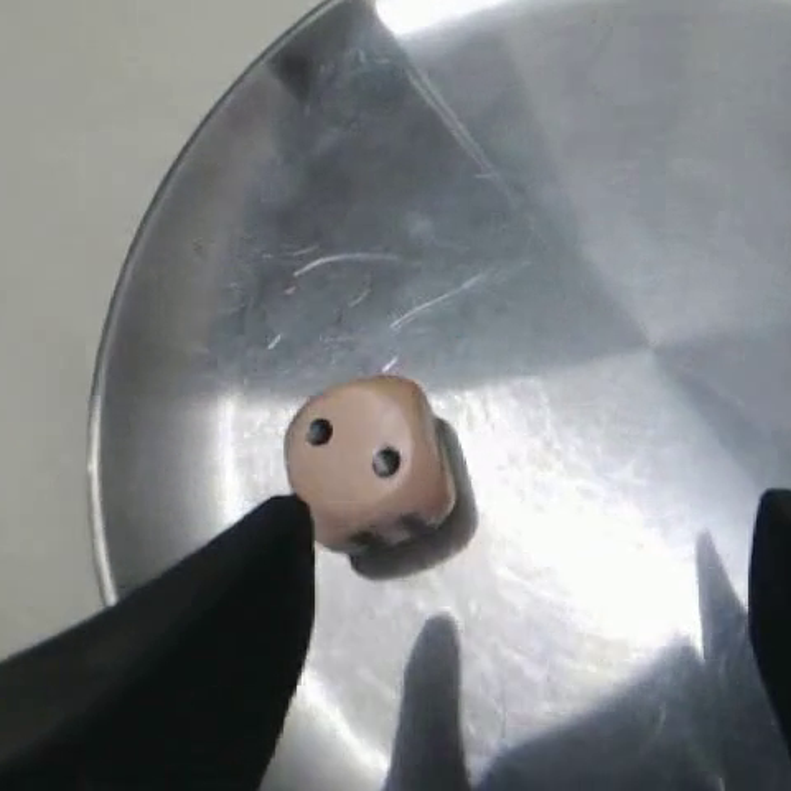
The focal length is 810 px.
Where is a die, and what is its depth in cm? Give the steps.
Pixel: (369, 470)
Endpoints: (342, 385), (391, 544)
Apparent size = √((391 - 342)² + (544 - 385)²) = 166 px
Real size ≈ 3.3 cm
Distance from the camera = focal length · real size / apparent size = 810 · 3.3 / 166 = 16.1 cm
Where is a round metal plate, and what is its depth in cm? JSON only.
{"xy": [692, 254], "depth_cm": 19.7}
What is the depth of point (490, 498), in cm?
17.7
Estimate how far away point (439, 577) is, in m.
0.172
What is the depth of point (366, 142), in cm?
21.7
